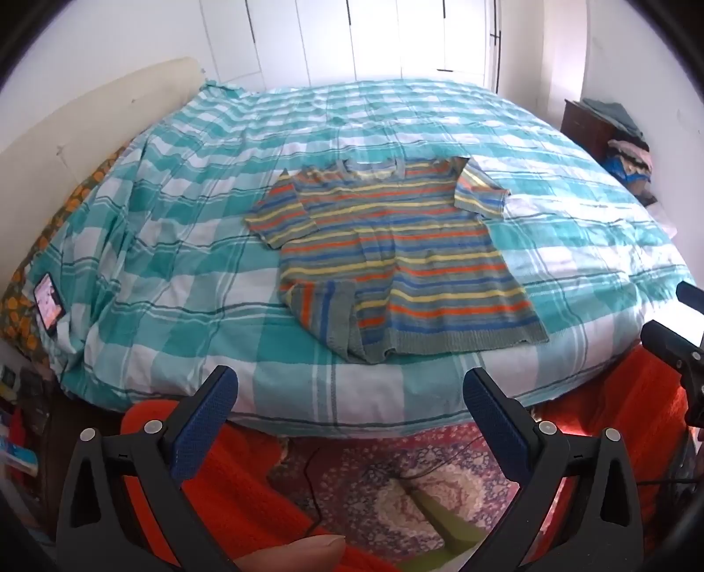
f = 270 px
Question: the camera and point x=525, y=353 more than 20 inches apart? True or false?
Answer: False.

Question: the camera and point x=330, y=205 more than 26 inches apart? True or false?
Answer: False.

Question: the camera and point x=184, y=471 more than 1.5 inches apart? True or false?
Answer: True.

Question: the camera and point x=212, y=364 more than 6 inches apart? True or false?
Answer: True.

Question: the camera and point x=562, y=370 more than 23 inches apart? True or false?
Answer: False.

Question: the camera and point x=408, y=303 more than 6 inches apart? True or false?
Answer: True.

